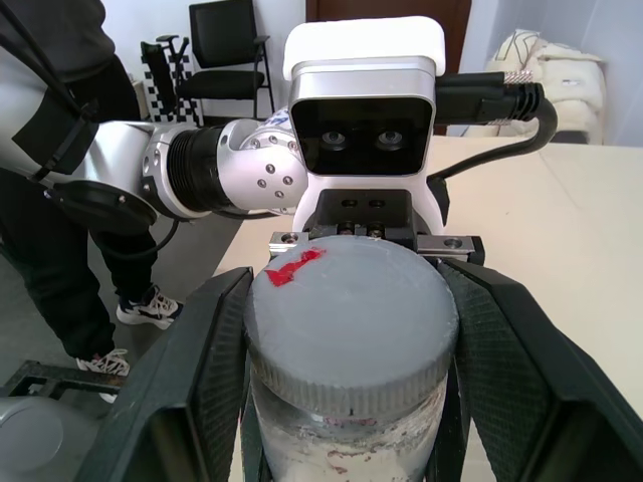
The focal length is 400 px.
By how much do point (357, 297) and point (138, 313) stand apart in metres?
1.278

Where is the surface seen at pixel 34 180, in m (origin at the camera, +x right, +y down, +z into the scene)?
(-0.185, -0.039, 0.262)

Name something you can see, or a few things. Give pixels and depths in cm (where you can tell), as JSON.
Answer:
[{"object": "black chair", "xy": [226, 55]}, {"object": "grey ribbed lid", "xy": [352, 314], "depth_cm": 8.2}]

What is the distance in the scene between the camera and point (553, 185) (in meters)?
0.525

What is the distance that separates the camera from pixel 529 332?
2.55 inches

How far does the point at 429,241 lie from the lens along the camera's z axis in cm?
14.1

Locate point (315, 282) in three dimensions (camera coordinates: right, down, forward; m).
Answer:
(0.000, 0.010, 0.089)

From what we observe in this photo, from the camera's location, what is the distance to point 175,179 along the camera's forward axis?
0.261m

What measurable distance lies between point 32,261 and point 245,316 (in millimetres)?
966

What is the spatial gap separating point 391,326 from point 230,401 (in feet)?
0.113

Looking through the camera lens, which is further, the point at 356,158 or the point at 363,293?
the point at 356,158

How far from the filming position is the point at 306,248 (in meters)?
0.099

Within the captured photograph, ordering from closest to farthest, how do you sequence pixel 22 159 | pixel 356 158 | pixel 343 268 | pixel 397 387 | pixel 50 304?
pixel 397 387, pixel 343 268, pixel 356 158, pixel 22 159, pixel 50 304

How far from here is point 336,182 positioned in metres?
0.154

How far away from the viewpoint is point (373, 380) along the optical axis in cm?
7.1

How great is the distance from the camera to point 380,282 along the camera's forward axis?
3.50 inches

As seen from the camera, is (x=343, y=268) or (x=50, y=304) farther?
(x=50, y=304)
